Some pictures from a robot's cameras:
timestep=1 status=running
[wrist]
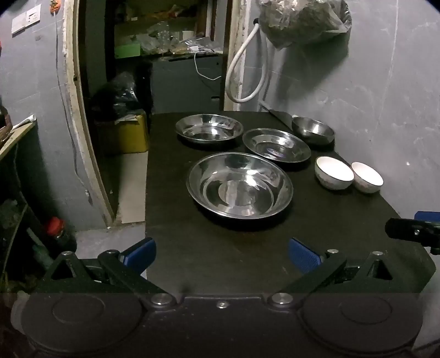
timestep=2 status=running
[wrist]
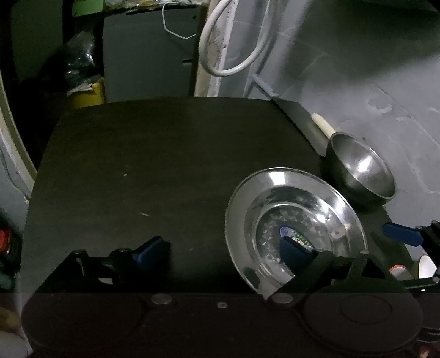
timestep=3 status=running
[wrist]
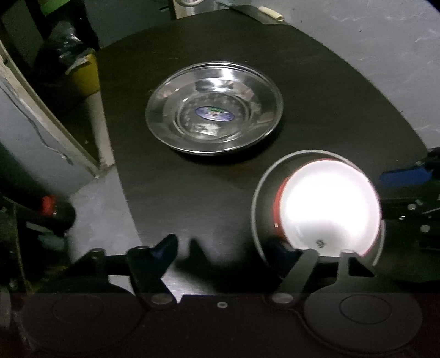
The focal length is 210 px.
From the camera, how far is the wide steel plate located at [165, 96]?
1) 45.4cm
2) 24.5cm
2
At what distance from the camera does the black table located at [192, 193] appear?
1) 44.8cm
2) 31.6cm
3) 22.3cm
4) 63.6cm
3
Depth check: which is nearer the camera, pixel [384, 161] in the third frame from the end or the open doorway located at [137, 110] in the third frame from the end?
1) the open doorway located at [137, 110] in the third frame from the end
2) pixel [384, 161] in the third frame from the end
2
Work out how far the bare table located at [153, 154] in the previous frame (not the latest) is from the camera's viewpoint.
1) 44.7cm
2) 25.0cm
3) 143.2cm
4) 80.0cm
2
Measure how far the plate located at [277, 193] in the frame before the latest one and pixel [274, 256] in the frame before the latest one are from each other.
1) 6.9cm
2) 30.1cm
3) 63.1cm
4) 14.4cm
1
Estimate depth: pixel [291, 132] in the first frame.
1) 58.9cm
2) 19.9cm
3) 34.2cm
1
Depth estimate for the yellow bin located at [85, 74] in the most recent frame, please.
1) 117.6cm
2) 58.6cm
1
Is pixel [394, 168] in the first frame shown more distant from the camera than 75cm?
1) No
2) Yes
1
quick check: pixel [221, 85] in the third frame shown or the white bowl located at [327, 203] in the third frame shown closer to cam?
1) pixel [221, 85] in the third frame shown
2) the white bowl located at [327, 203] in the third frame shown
2
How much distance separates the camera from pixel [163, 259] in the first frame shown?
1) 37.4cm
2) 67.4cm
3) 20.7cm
3
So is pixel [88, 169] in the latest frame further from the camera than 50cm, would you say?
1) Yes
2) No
1
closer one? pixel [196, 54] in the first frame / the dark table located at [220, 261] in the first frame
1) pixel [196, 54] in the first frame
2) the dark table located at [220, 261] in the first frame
2
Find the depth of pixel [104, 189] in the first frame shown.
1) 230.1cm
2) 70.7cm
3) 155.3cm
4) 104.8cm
4
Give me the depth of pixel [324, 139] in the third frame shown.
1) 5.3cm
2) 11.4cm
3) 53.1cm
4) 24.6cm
4
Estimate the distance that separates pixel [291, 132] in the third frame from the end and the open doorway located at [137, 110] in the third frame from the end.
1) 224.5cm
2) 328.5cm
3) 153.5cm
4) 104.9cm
3
